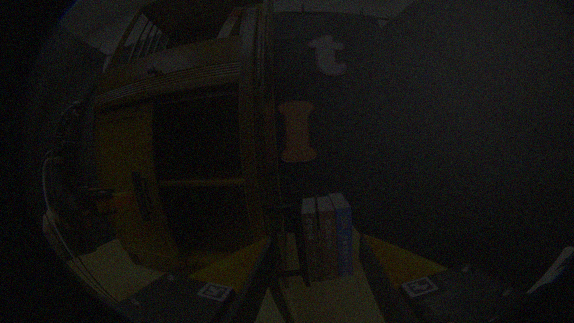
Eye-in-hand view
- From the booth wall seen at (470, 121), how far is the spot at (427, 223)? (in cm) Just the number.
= 55.5
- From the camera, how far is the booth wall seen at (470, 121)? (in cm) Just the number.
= 49.6
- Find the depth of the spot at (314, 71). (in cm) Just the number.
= 90.6
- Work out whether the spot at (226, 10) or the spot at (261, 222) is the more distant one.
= spot at (226, 10)
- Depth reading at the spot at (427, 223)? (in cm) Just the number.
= 72.7
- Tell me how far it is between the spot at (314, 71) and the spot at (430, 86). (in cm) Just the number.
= 57.9
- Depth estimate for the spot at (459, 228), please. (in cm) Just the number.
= 54.1
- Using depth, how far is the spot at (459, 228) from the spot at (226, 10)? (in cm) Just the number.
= 146.7
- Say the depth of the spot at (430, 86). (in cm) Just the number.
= 66.3
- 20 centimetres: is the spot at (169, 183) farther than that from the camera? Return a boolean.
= True
